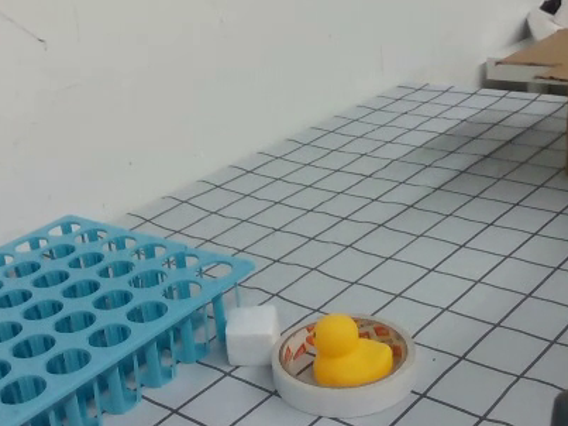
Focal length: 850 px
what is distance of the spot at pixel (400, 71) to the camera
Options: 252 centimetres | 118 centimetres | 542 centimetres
118 centimetres
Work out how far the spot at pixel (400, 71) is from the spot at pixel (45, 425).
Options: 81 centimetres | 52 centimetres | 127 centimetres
81 centimetres
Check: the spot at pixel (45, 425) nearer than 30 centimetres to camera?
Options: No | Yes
No
